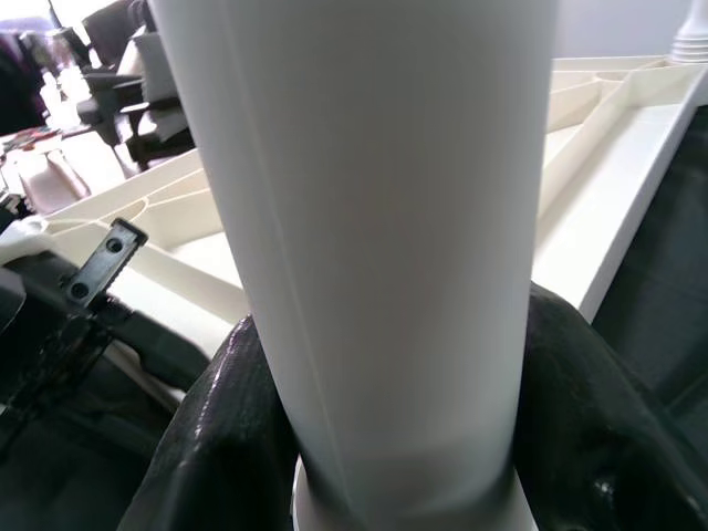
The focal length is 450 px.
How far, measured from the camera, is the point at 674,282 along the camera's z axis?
0.808 feet

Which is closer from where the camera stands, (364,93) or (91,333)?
(364,93)

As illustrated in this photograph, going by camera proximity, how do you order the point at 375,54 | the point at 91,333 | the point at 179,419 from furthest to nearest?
the point at 91,333, the point at 179,419, the point at 375,54

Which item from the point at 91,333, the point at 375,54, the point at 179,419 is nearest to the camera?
the point at 375,54

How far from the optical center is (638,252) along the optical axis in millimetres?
262

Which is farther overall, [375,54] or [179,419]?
[179,419]

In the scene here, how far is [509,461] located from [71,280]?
16.1 cm

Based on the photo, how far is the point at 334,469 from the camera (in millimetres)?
59

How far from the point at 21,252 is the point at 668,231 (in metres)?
0.341

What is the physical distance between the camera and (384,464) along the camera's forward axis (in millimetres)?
56

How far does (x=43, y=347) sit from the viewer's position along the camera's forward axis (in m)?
0.152

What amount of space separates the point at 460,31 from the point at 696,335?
0.782 feet

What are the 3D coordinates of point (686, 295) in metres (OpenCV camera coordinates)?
(0.177, 0.020, 0.238)

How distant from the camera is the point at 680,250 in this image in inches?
10.54

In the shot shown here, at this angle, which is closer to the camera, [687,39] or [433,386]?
[433,386]

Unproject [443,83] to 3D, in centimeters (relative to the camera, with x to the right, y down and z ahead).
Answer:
(0.8, -1.7, 4.2)

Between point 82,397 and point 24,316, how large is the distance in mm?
42

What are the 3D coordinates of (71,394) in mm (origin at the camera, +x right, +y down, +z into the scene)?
(-109, 52, 171)

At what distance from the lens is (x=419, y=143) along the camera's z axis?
44mm

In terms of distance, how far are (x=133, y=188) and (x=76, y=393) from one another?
9.15 inches

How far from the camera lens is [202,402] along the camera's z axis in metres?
0.061

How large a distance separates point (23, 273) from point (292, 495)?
0.459 feet

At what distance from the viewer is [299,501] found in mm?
69
